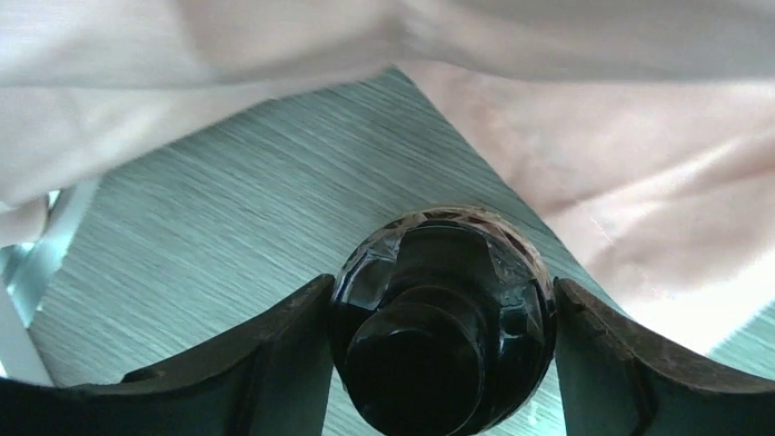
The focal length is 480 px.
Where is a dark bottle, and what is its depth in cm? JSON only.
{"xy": [440, 323], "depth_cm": 9.8}
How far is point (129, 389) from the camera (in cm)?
6.1
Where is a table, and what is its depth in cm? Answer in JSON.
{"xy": [236, 206], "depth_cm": 23.6}
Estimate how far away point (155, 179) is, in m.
0.241
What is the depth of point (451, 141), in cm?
22.7
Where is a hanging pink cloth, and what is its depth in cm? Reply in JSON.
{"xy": [647, 184], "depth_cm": 21.2}
